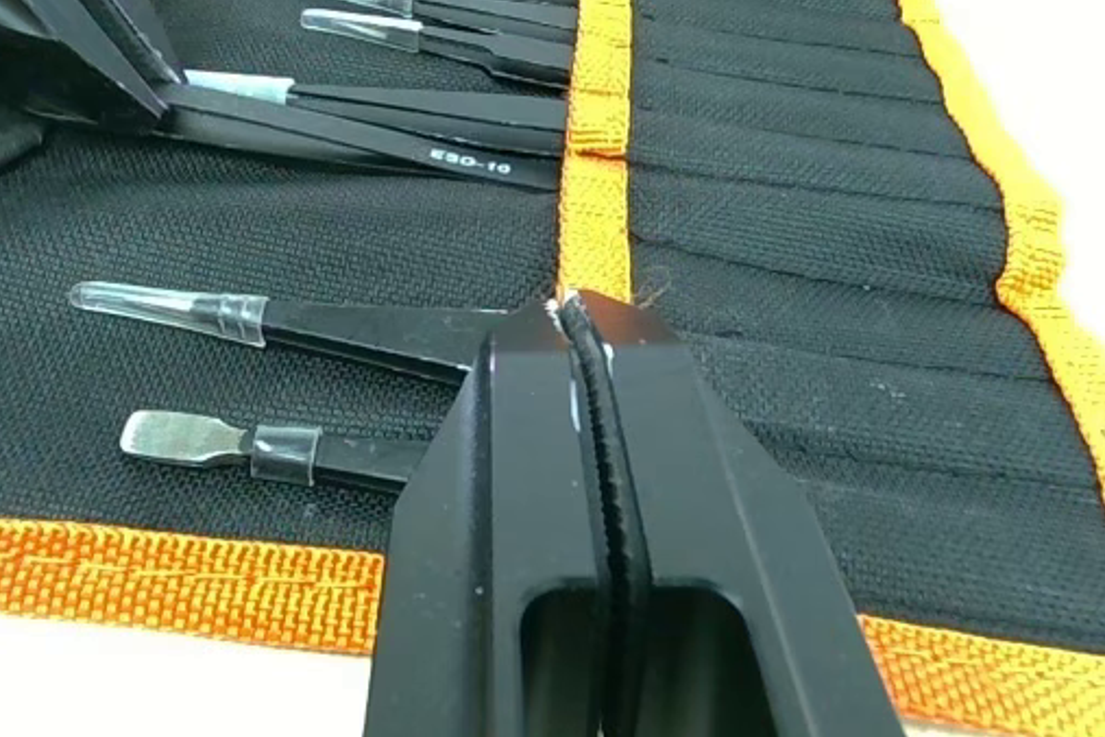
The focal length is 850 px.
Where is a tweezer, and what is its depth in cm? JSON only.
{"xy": [532, 62], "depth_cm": 15.1}
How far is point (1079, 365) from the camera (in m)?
0.11
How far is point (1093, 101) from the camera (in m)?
0.16
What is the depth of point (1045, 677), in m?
0.09
